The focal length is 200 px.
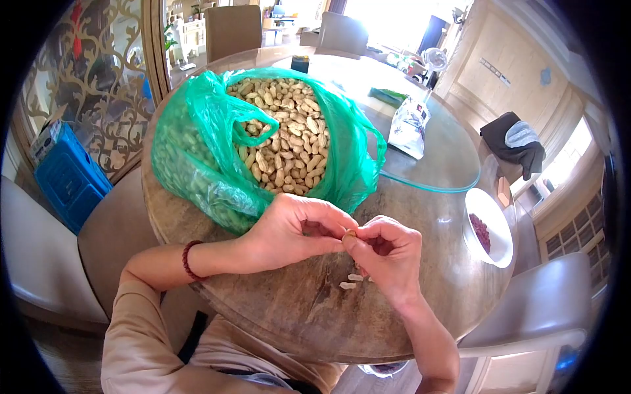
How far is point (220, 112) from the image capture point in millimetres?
213

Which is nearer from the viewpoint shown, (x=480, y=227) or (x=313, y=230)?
(x=313, y=230)

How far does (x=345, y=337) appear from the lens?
234mm

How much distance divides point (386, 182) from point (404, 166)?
0.082 meters

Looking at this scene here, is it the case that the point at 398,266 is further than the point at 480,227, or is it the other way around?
the point at 480,227

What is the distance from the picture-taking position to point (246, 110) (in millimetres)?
212

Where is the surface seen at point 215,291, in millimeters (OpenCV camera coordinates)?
(-130, 124, 239)

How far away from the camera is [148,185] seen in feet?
0.998

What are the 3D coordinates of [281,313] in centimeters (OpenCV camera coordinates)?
(-3.7, 15.1, 24.2)

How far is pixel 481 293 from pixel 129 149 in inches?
71.59

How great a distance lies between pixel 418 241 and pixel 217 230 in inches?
10.82

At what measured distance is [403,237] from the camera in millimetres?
189

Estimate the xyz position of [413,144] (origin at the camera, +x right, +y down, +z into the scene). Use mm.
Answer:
(228, -127, 386)

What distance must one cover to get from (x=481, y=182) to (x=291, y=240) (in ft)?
2.351

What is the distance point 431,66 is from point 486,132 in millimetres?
1151

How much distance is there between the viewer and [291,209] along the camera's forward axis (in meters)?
0.184

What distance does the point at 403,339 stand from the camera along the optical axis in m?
0.234

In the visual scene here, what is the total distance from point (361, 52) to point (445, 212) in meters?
1.552

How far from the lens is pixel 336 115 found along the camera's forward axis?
11.87 inches

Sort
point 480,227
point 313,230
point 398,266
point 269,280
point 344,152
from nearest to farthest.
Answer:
1. point 398,266
2. point 313,230
3. point 269,280
4. point 344,152
5. point 480,227

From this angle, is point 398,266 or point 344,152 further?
point 344,152

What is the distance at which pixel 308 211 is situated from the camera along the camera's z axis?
18.9 centimetres

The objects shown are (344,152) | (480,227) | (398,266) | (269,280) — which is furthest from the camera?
(480,227)
